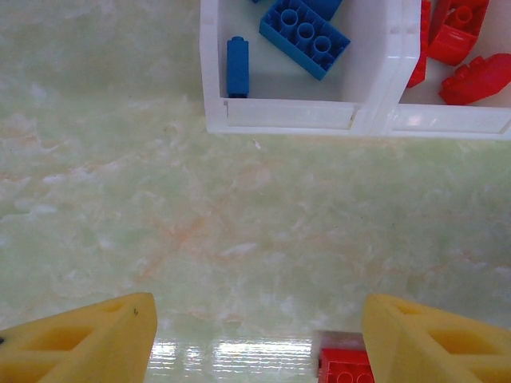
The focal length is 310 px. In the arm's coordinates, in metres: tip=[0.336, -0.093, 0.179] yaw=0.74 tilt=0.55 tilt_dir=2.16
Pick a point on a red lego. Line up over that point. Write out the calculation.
Red lego: at (457, 21)
Where the gripper would land: (242, 234)
Offset right in the image ≈ 0.168 m
Offset up in the image ≈ 0.171 m
Image right, in the arm's axes = (cos(yaw), sin(yaw)) = (cos(0.74), sin(0.74)) = (0.738, 0.674)
Image up, in the arm's axes = (-sin(yaw), cos(yaw)) = (-0.674, 0.738)
Move = offset right × image right + offset up × image up = 0.168 × (0.738, 0.674) + 0.171 × (-0.674, 0.738) = (0.009, 0.239) m
Target = tip + move = (0.336, -0.093) + (0.009, 0.239) = (0.345, 0.146) m
Distance to move = √(0.009² + 0.239²) = 0.239 m
Lined up before the move (within 0.02 m)? 0.239 ≥ 0.02, so no
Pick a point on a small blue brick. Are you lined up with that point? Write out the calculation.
Small blue brick: at (238, 77)
Where the gripper would land: (242, 234)
Offset right in the image ≈ -0.005 m
Offset up in the image ≈ 0.116 m
Image right, in the arm's axes = (cos(yaw), sin(yaw)) = (cos(0.74), sin(0.74)) = (0.738, 0.674)
Image up, in the arm's axes = (-sin(yaw), cos(yaw)) = (-0.674, 0.738)
Move = offset right × image right + offset up × image up = -0.005 × (0.738, 0.674) + 0.116 × (-0.674, 0.738) = (-0.082, 0.082) m
Target = tip + move = (0.336, -0.093) + (-0.082, 0.082) = (0.254, -0.011) m
Distance to move = √((-0.082)² + 0.082²) = 0.116 m
Lined up (within 0.02 m)? 0.116 ≥ 0.02, so no
